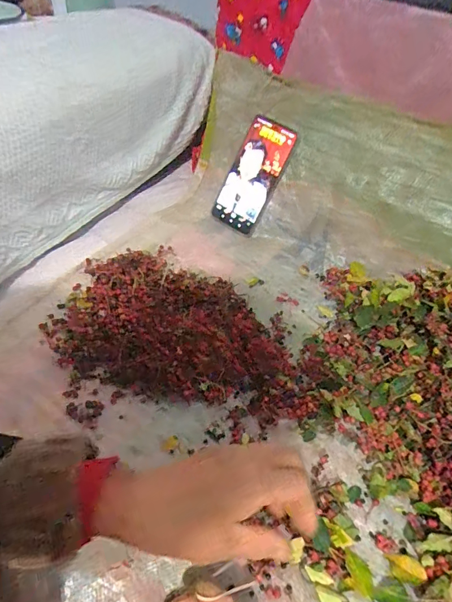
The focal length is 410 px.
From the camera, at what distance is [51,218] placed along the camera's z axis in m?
0.51

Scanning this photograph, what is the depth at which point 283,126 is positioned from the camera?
575 mm

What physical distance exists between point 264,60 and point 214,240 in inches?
10.41

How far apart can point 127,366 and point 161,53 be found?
1.506 feet

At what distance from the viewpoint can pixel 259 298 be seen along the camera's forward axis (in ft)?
1.75

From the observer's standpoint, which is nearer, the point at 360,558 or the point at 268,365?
the point at 360,558

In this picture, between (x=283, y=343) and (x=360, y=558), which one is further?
(x=283, y=343)

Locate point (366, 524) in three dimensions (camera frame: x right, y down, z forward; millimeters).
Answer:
(121, 193, 354)

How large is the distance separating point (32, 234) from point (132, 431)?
27.1cm

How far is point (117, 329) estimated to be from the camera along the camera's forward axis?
0.44m

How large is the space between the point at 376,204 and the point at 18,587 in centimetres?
54.0

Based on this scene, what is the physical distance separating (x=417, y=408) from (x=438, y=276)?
0.620 ft

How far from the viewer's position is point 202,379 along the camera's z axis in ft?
1.40

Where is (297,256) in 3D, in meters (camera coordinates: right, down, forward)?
(0.106, -0.066, 0.609)

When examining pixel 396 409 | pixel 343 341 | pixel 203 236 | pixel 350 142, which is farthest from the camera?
pixel 203 236

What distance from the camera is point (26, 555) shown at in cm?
22.9

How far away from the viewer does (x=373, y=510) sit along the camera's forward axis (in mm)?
362

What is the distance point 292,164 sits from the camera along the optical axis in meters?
0.58

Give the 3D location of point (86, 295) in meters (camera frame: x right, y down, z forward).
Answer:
(-0.167, -0.007, 0.490)

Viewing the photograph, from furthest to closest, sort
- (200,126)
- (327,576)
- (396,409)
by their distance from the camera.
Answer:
(200,126) > (396,409) > (327,576)

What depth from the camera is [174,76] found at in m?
0.60

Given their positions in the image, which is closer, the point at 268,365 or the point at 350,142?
the point at 268,365

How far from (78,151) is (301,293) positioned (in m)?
0.34
